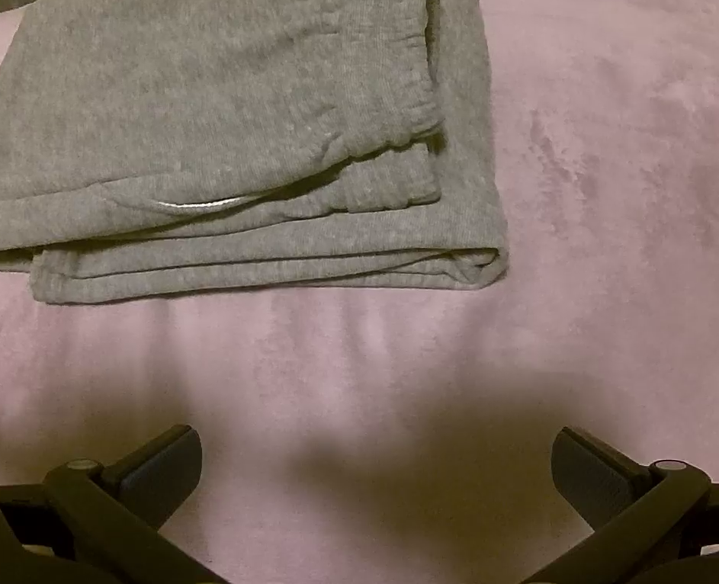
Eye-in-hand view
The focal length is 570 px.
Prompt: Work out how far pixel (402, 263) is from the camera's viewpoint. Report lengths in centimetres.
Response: around 30.4 cm

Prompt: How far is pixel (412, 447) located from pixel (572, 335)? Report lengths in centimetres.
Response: around 10.8 cm

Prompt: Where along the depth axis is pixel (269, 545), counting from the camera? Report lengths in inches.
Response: around 10.2 in

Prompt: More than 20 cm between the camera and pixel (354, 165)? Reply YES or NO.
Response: YES

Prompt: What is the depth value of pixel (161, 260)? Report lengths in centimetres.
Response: around 29.6 cm

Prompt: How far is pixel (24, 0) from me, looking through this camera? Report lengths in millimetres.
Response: around 1097 mm

